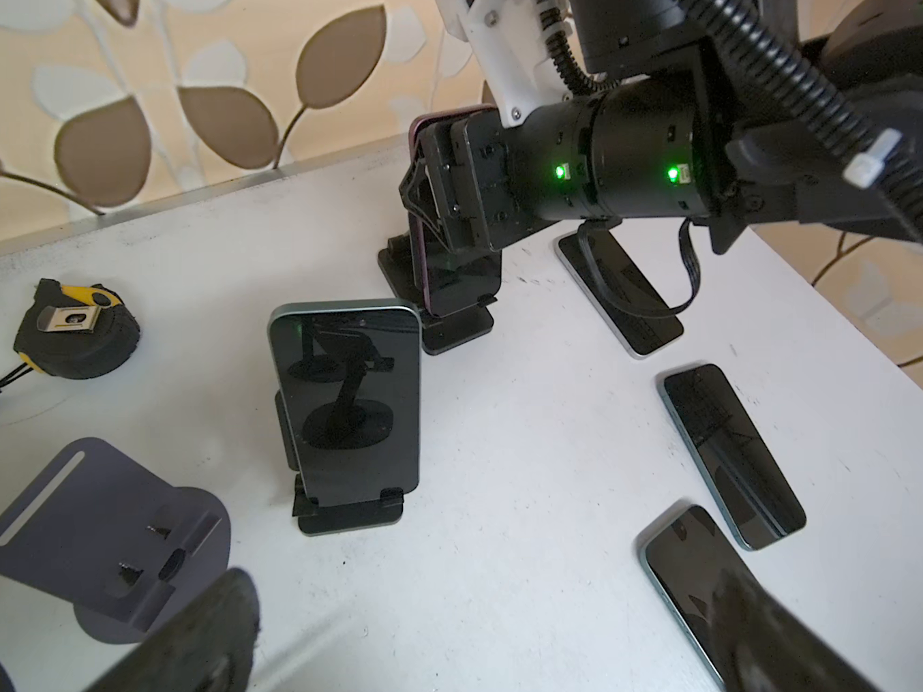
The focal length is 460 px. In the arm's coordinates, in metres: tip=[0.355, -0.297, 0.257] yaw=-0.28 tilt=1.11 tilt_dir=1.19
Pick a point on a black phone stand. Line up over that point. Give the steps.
Black phone stand: at (375, 512)
Spot straight below the gripper: (404, 661)
Gap right in the picture ≈ -0.028 m
Gap up in the picture ≈ 0.080 m
Picture right, in the arm's axes = (cos(yaw), sin(yaw)) = (cos(-0.28), sin(-0.28)) = (0.961, -0.276)
Picture up, in the arm's axes = (-sin(yaw), cos(yaw)) = (0.276, 0.961)
Move = gap right × picture right + gap up × picture up = -0.028 × (0.961, -0.276) + 0.080 × (0.276, 0.961) = (-0.005, 0.085) m
New position = tip + move = (0.355, -0.297) + (-0.005, 0.085) = (0.350, -0.212) m
Length of the move = √((-0.005)² + 0.085²) = 0.085 m
Lined up to begin with (within 0.02 m)? 0.085 ≥ 0.02, so no
